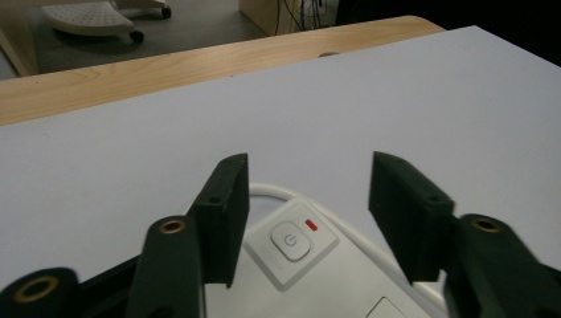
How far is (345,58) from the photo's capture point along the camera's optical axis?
12.20 inches

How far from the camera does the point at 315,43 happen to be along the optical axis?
36.9 cm

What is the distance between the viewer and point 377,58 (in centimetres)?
31.9

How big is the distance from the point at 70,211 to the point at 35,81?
177 mm

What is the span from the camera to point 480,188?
0.206m

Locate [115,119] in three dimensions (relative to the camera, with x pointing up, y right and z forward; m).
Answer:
(0.029, -0.122, 0.211)

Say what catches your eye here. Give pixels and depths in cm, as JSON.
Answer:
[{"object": "power button", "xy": [291, 241], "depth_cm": 13.3}, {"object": "small red indicator", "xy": [311, 225], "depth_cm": 14.0}]

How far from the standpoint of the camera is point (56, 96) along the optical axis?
0.250 m

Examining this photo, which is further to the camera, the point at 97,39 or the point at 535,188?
the point at 97,39

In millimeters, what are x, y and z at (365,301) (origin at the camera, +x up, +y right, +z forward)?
(-60, 36, 121)

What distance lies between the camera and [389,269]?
0.156m

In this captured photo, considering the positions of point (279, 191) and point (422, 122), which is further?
point (422, 122)

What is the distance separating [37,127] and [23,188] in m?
0.054

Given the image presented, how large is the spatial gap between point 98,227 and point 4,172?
74 millimetres

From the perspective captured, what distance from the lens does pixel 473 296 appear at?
0.062 metres

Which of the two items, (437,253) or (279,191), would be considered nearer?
(437,253)

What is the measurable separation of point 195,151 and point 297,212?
93mm

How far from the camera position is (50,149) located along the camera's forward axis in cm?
18.7
